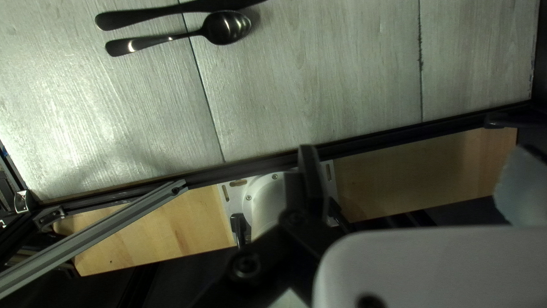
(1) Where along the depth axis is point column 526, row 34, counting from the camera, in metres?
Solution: about 0.435 metres
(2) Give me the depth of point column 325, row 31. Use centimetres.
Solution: about 42.5 centimetres
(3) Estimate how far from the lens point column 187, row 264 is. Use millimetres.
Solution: about 909 millimetres
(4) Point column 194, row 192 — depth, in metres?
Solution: about 0.515 metres
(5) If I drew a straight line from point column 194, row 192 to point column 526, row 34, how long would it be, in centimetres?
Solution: about 52.8 centimetres
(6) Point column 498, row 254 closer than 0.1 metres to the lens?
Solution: yes
